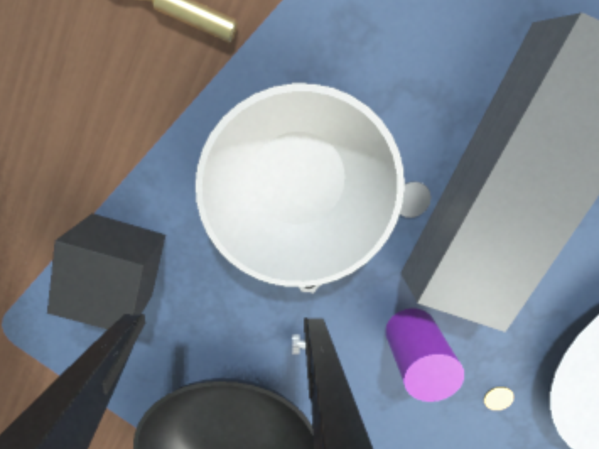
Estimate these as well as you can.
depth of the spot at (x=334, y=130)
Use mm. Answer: 213 millimetres
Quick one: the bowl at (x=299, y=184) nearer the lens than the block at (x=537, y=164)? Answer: No
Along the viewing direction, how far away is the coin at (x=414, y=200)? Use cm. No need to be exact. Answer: 23 centimetres
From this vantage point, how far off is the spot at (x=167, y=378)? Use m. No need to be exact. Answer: 0.27 metres
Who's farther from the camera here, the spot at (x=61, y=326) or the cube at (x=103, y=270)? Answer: The spot at (x=61, y=326)
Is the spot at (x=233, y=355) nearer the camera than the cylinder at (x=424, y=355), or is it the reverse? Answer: The cylinder at (x=424, y=355)
